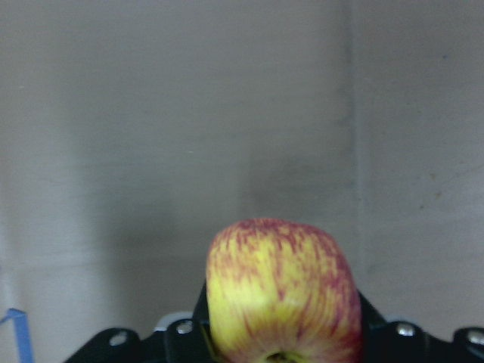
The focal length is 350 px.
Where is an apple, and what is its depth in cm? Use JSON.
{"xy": [283, 298], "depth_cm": 10.9}
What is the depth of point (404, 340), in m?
0.10
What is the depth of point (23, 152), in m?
0.23
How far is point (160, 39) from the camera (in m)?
0.23
